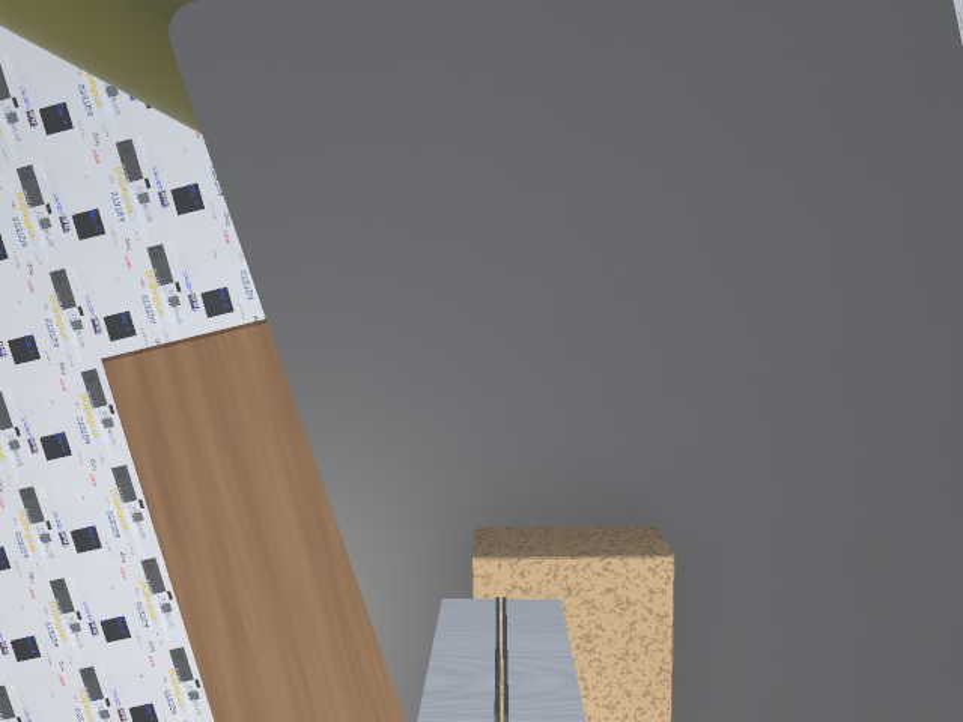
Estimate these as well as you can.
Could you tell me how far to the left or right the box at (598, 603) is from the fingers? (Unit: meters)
0.039 right
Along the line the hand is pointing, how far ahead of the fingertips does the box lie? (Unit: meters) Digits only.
0.102
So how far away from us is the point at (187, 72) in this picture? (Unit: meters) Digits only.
0.244
